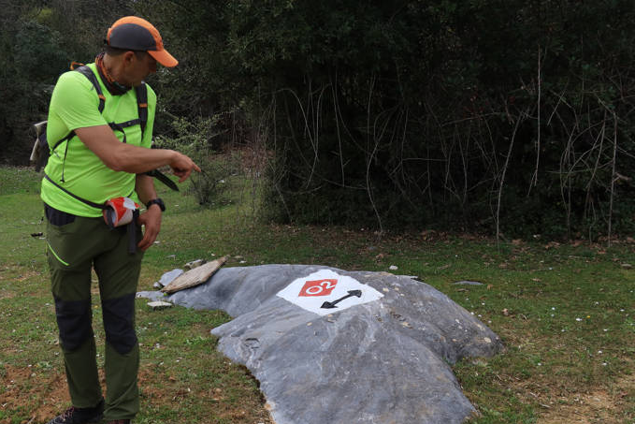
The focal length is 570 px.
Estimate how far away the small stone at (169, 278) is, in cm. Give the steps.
Endpoints: (159, 284), (180, 268)
Actual size ~ 34.6 cm
Size in pixels = sqrt((180 - 159)**2 + (284 - 268)**2) = 26 px
Depth = focal length * actual size / size in pixels = 570 * 34.6 / 26 = 758.5 cm
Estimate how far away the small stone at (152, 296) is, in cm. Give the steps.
Endpoints: (136, 297), (167, 297)
Actual size ~ 36.3 cm
Size in pixels = 167 - 136 = 31 px
Depth = focal length * actual size / size in pixels = 570 * 36.3 / 31 = 667.5 cm
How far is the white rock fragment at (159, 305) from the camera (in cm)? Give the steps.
Endpoints: (146, 305), (172, 305)
Actual size ~ 28.6 cm
Size in pixels = 172 - 146 = 26 px
Depth = focal length * actual size / size in pixels = 570 * 28.6 / 26 = 627.0 cm
